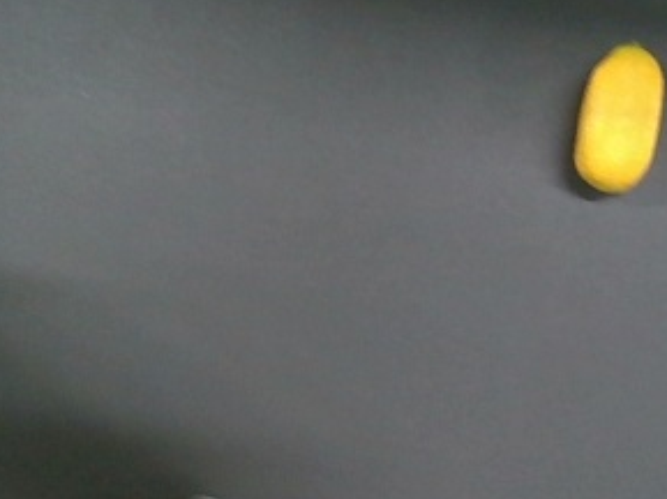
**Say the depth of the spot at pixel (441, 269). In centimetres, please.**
57.7 cm

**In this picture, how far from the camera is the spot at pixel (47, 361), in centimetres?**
60.9 cm

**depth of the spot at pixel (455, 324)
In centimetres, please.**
57.7 cm

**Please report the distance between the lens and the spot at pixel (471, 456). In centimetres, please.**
57.7 cm

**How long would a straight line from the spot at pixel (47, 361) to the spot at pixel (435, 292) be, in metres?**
0.264 m

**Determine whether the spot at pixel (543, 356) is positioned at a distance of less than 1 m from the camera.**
yep

